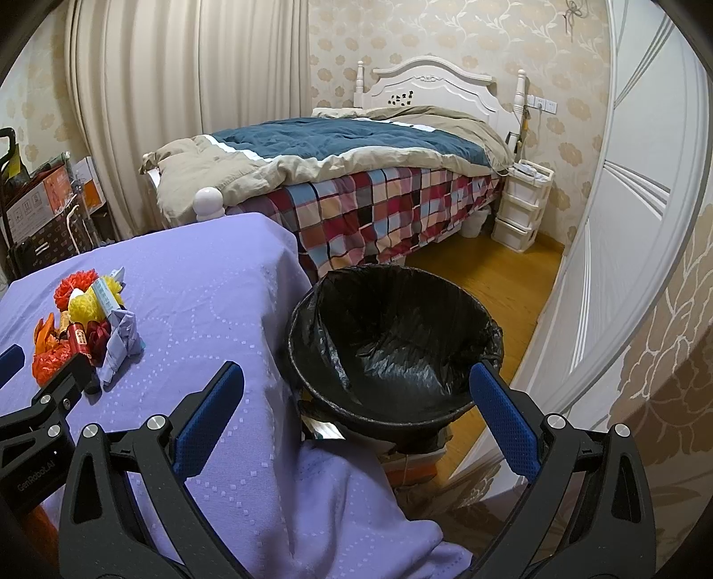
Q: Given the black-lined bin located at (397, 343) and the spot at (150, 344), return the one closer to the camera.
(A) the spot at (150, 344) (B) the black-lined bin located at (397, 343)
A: A
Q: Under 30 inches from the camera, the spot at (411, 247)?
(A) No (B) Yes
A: A
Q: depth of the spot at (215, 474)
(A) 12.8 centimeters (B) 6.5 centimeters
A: A
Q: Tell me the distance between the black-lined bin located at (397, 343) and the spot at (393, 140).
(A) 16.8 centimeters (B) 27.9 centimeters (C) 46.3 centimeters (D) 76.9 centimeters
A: D
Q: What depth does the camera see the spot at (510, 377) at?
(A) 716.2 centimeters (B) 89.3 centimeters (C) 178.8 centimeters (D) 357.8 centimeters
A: B
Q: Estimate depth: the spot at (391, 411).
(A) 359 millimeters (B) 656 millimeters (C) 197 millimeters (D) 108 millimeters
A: A
